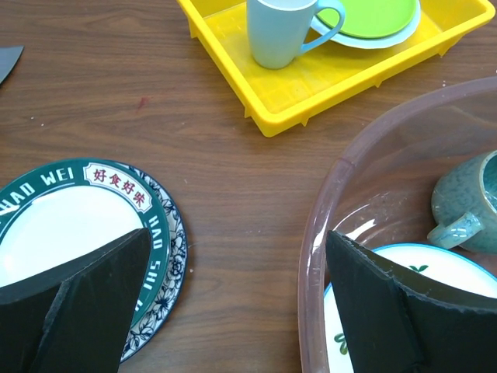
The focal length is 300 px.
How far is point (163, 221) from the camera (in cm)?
30.9
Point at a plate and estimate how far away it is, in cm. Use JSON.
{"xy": [440, 264], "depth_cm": 29.1}
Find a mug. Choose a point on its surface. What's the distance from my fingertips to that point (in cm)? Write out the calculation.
Where the fingertips would meet: at (236, 239), depth ~ 14.8 cm
Mug: at (278, 23), depth ~ 33.8 cm
Ahead = object depth - fingertip depth = 33.8 - 14.8 = 19.0 cm
Right of the fingertips ~ 3.6 cm
Down from the fingertips ~ -21.0 cm
Total distance = sqrt(ahead**2 + right**2 + down**2) = sqrt(19.0**2 + 3.6**2 + (-21.0)**2) = 28.5 cm
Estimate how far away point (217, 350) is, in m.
0.300
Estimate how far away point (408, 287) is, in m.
0.080
